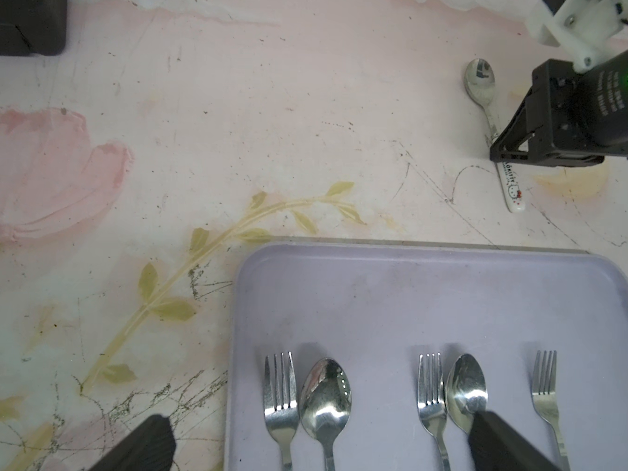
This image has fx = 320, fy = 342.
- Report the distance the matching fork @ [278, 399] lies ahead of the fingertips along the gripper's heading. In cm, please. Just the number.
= 9.2
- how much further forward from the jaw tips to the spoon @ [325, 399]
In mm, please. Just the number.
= 86
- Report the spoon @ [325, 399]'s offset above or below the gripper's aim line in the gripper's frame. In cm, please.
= down: 9.0
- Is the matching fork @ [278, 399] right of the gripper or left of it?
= left
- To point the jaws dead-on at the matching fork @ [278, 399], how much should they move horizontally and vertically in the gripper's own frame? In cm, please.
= left: 3.1, down: 9.7
